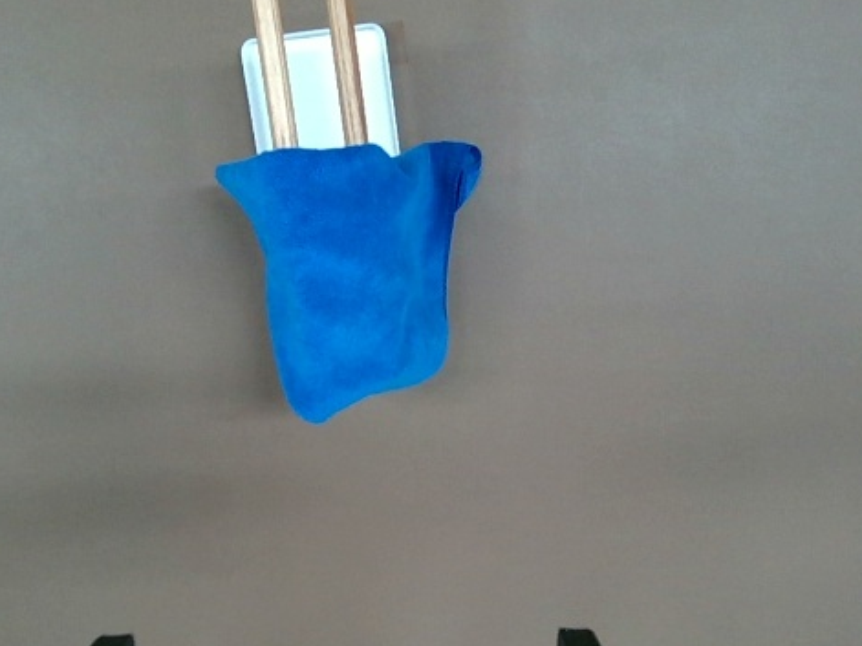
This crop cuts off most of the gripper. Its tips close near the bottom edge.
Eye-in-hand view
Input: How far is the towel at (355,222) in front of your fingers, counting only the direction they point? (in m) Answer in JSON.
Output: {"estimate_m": 0.268}
